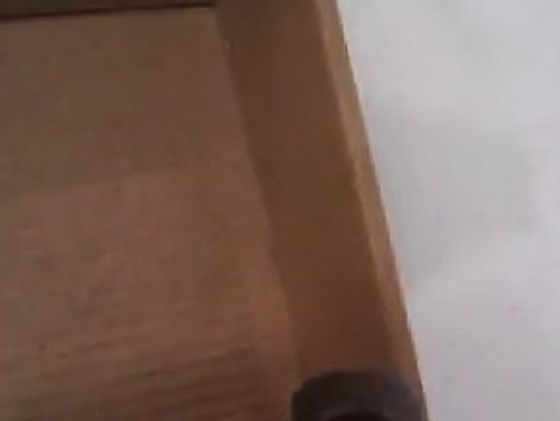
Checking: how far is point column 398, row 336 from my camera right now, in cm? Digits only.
16.3
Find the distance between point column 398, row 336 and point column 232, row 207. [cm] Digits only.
5.4
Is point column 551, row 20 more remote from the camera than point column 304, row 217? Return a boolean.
true
